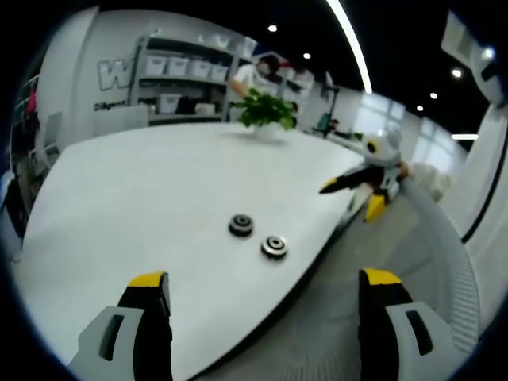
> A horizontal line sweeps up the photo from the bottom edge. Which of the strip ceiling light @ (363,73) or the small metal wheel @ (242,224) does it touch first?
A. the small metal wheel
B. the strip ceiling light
A
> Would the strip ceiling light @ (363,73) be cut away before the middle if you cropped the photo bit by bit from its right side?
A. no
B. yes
B
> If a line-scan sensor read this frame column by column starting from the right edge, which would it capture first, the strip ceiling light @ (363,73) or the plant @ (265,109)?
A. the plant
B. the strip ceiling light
B
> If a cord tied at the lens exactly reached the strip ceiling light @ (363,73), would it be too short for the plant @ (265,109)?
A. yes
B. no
B
